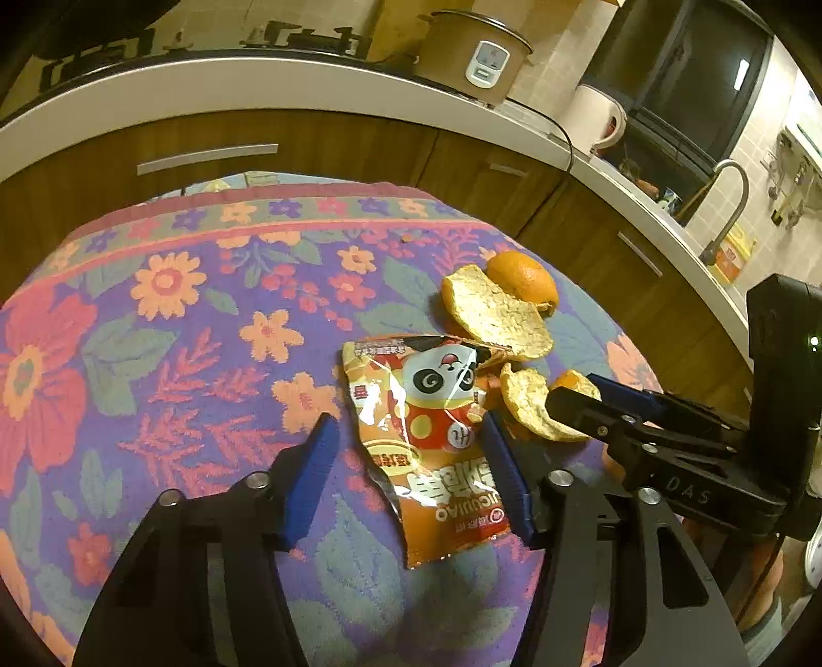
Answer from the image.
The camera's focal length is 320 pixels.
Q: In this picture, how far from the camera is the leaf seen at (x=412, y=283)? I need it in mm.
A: 202 mm
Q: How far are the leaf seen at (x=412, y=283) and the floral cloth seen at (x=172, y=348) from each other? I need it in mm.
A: 147 mm
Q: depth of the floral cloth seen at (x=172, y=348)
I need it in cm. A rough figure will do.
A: 12 cm
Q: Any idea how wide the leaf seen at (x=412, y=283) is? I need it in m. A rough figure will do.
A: 0.04 m
